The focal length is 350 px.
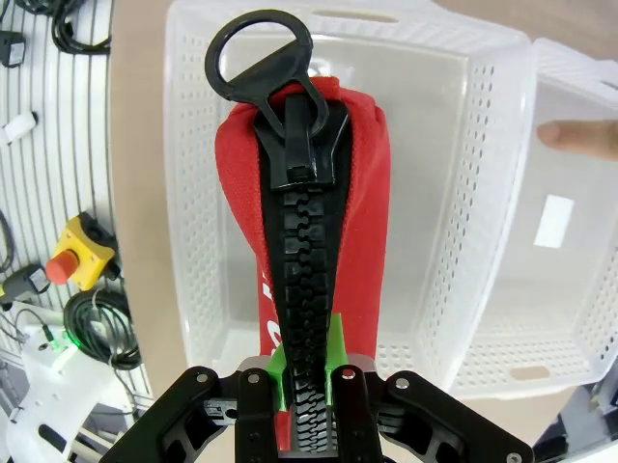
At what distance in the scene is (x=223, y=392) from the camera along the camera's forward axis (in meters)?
0.098

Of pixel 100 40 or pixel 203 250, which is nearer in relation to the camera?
pixel 203 250

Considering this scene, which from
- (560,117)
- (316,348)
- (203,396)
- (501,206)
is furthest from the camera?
(560,117)

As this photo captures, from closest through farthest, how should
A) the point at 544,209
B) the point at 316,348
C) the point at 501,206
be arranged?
the point at 316,348, the point at 501,206, the point at 544,209

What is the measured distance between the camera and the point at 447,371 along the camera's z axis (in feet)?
0.821

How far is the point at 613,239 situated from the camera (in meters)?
0.270

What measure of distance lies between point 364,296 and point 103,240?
1.371 feet

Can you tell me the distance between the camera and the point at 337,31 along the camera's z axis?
211 mm

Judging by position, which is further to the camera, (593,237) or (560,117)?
(593,237)

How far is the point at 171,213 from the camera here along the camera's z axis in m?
0.204

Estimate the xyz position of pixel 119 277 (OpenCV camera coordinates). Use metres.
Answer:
(-0.283, 0.057, 0.458)

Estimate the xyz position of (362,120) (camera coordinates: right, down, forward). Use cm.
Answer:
(1.7, -4.0, 11.3)

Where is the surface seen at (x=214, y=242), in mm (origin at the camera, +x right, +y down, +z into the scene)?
(-80, 3, 279)

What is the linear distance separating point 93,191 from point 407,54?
16.88 inches

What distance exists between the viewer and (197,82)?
20.3 centimetres

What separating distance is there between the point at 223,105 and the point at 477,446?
0.258 meters

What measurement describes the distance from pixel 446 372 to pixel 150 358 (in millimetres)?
316

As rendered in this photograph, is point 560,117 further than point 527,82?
Yes

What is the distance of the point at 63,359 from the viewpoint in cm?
45.9

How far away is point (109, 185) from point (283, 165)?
412mm

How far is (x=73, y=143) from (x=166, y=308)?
10.90 inches

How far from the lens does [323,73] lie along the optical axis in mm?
236

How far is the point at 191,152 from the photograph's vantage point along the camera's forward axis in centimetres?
21.7
